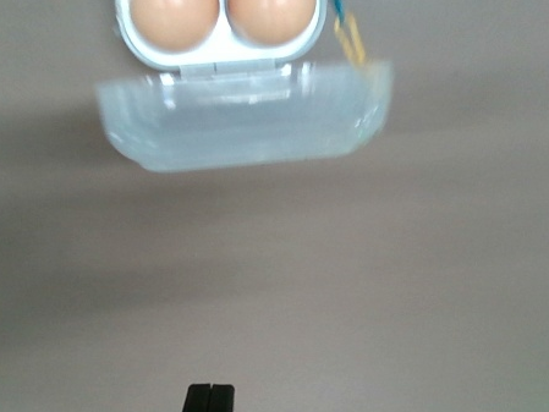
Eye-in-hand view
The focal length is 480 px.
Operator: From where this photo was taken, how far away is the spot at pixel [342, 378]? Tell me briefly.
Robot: Somewhere near 378 millimetres.
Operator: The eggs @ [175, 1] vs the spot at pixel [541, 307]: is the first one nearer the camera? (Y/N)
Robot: Y
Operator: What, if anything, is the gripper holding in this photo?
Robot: Nothing
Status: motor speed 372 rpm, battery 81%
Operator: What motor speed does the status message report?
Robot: 372 rpm
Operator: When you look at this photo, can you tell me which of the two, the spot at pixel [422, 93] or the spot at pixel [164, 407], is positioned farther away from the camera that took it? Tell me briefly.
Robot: I think the spot at pixel [164, 407].
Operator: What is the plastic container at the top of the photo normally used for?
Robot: Holding and protecting eggs
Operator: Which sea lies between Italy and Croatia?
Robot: The Adriatic Sea lies between Italy and Croatia.
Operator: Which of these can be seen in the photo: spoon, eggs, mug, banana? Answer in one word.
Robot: Eggs
